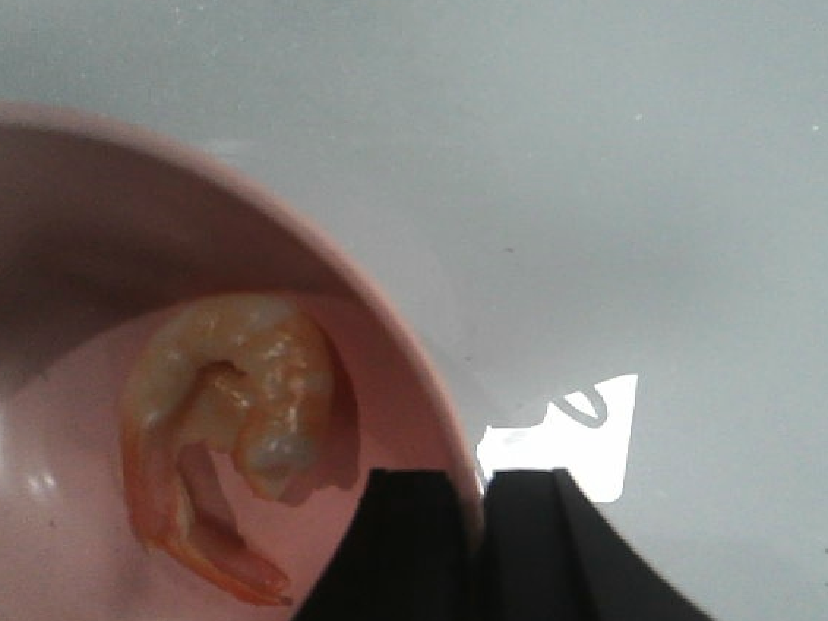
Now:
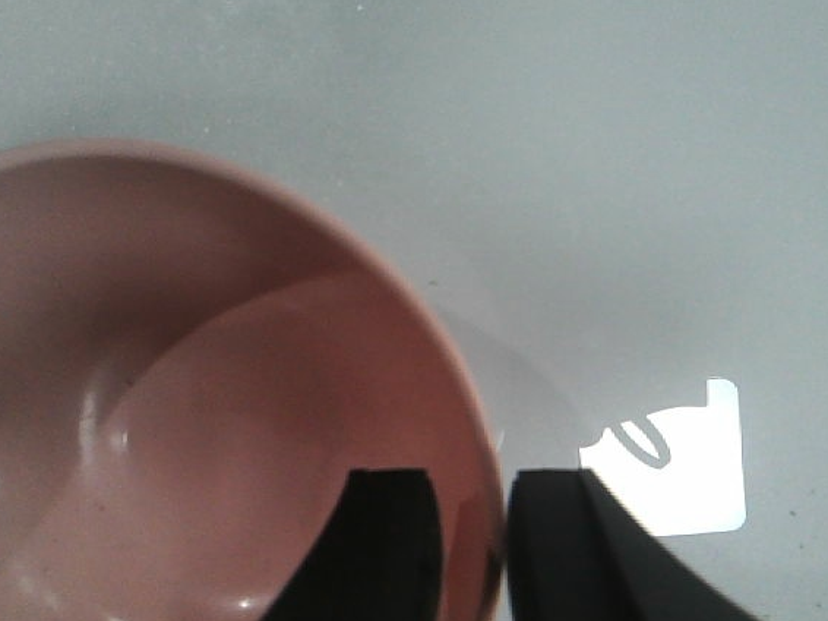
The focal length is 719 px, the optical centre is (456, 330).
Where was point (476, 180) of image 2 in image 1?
[569, 138]
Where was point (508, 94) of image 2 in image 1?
[627, 45]
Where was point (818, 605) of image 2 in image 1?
out of view
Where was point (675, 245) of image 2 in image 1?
[766, 252]
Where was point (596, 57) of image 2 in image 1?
[732, 25]
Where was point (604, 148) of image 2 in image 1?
[718, 131]
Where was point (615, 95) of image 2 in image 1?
[742, 74]
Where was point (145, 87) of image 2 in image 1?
out of view
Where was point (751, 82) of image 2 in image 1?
out of view
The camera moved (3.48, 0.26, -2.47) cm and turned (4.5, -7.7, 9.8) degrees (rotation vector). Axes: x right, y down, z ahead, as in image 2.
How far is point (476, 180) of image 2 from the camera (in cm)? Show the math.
In image 1: (569, 138)
Lens distortion: small
With the camera's turn undone = (569, 138) rotated by (-4.5, 7.7, -9.8) degrees = (637, 168)
Shift in x = 637 - 476 = 161 px
Pixels from centre = 637 - 456 = 181 px
Depth = (focal length * move right - pixels from centre * move ahead) / shift = (719 * 3.48 - 181 * (-2.47)) / 161 = (2502.12 - (-447.07)) / 161 = 2949.19 / 161 = 18.3 cm
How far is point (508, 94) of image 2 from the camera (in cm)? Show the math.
In image 1: (627, 45)
Lens distortion: small
With the camera's turn undone = (627, 45) rotated by (-4.5, 7.7, -9.8) degrees = (678, 66)
Shift in x = 678 - 508 = 170 px
Pixels from centre = 678 - 456 = 222 px
Depth = (focal length * move right - pixels from centre * move ahead) / shift = (719 * 3.48 - 222 * (-2.47)) / 170 = (2502.12 - (-548.34)) / 170 = 3050.46 / 170 = 17.9 cm
